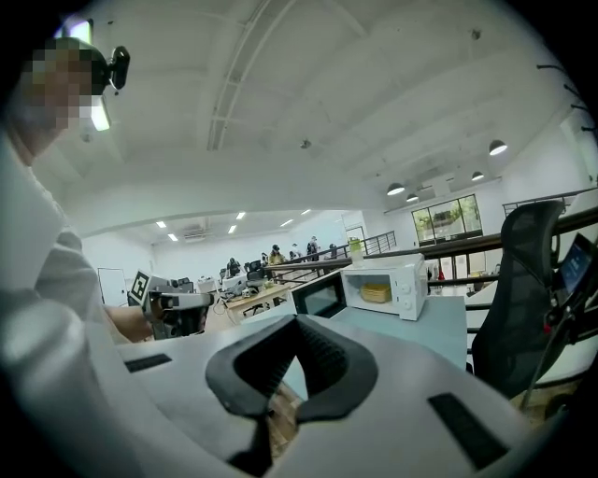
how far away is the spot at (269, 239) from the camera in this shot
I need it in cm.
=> 561
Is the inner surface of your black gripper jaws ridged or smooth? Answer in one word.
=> Ridged
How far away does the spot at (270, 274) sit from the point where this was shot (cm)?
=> 255
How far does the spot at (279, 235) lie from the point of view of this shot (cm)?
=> 558
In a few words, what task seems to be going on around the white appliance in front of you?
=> Putting in or taking out a yellow container
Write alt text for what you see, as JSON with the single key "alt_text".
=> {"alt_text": "Fisheye view past black gripper jaws toward an open white microwave in a bright, high-ceilinged room, with a person in white on the left and a black mesh chair on the right."}
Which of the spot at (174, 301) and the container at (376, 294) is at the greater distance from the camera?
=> container at (376, 294)
